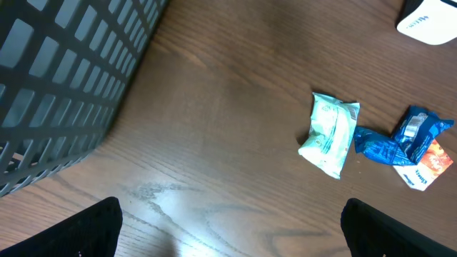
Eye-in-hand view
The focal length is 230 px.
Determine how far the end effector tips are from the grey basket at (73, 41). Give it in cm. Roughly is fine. 18 cm
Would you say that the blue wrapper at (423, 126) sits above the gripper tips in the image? yes
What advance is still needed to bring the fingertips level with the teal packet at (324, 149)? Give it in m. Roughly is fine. 0.23 m
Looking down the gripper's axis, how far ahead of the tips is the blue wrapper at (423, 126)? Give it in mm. 252 mm
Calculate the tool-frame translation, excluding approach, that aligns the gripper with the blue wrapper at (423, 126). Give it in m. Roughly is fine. 0.30 m right, then 0.08 m down
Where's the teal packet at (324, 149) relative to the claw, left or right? right
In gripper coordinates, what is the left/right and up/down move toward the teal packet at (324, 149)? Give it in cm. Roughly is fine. 14 cm right, then 11 cm down
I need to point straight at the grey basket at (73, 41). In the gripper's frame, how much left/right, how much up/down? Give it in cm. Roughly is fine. 12 cm left, then 5 cm up
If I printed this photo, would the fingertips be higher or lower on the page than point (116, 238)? higher
